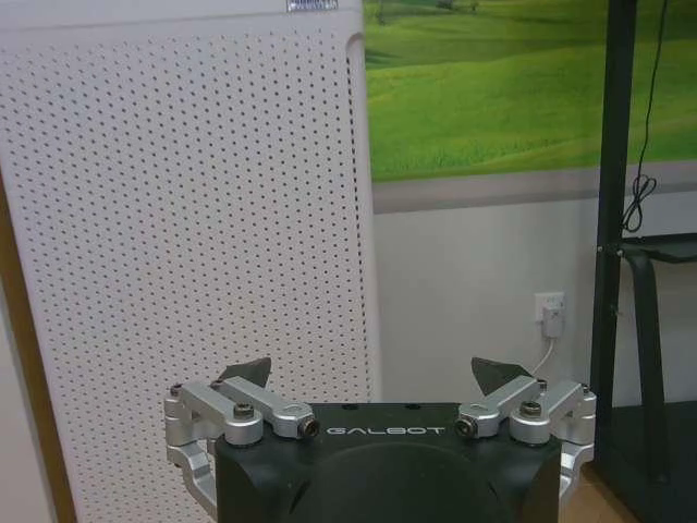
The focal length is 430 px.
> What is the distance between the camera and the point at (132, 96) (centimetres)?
60.7 centimetres.
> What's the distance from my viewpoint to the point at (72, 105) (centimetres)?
That's 60.7 centimetres.
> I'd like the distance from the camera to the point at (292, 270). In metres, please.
The point at (292, 270) sits about 0.662 metres away.
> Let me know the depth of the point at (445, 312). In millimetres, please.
1223 millimetres from the camera.
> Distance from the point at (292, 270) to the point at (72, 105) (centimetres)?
About 39.2 centimetres, straight-line.
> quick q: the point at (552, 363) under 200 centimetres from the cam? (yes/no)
Yes
